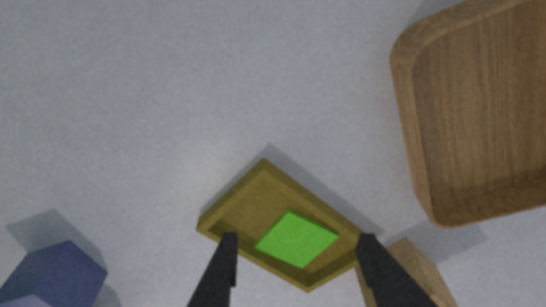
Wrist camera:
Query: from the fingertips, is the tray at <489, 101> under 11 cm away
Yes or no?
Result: No
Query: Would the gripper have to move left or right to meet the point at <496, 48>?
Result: Right
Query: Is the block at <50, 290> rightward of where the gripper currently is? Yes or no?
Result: No
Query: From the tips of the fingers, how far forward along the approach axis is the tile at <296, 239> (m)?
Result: 0.097 m
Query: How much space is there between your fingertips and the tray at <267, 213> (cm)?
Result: 12.9 cm
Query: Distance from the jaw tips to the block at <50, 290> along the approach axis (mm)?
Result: 63 mm
